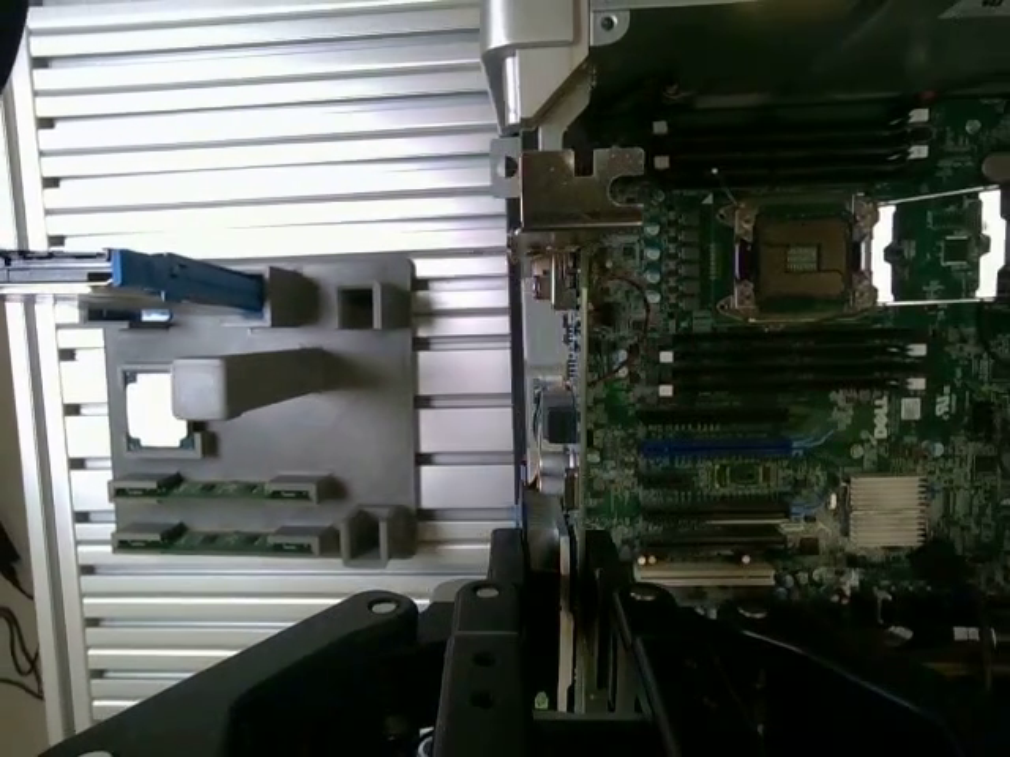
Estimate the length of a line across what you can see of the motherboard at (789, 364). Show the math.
Physical span ≈ 29.6 cm
Edges: (789, 114), (789, 593)
Span in the image = 593 - 114 = 479 px
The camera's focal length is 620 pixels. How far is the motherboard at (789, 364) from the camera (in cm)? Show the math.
Depth = focal length · physical span / span in the image = 620 · 29.6 / 479 = 38.3 cm
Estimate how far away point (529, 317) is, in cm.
24.4
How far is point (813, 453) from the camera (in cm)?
38.8
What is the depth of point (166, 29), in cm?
41.9
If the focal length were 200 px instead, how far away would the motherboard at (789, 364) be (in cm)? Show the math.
Depth = focal length · physical span / span in the image = 200 · 29.6 / 479 = 12.4 cm
